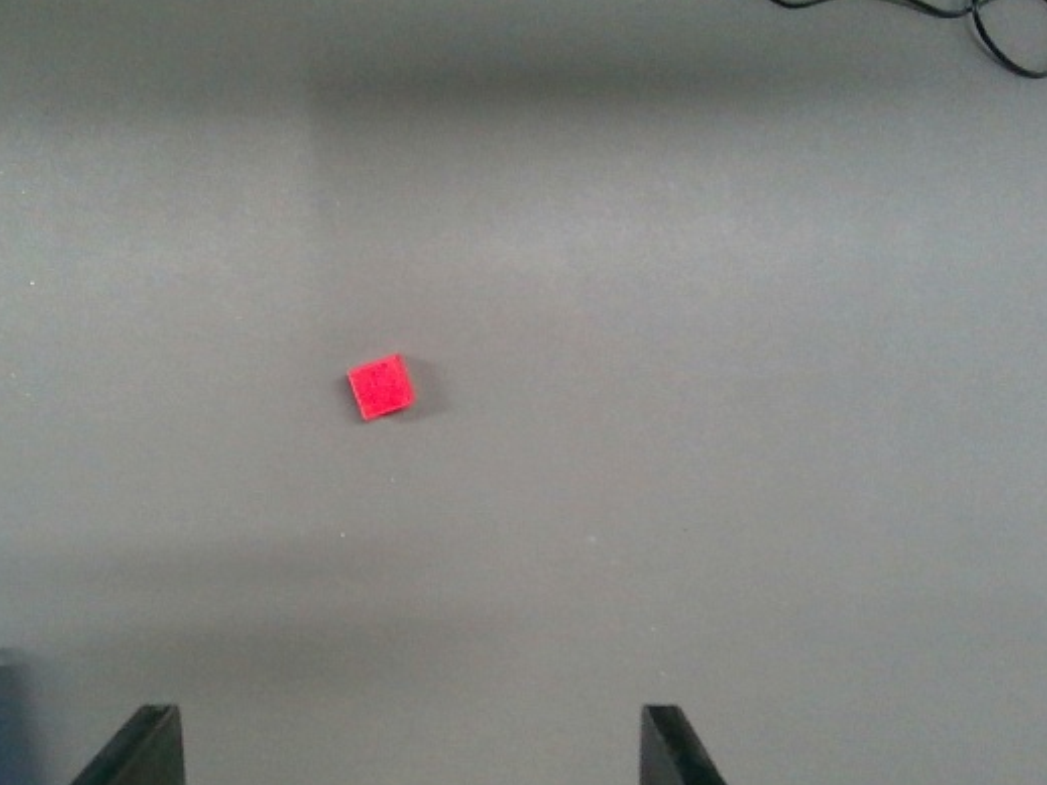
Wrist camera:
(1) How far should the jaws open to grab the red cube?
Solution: 0.040 m
